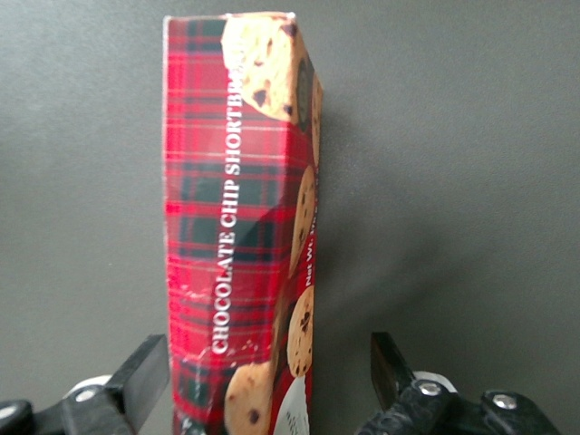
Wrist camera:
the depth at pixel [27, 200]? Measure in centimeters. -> About 22.4 cm.
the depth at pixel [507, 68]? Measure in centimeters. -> About 18.0 cm.
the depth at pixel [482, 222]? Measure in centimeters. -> About 18.8 cm.
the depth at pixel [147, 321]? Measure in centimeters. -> About 22.0 cm.
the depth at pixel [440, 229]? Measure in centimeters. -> About 19.1 cm.
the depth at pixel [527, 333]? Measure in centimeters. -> About 18.9 cm.
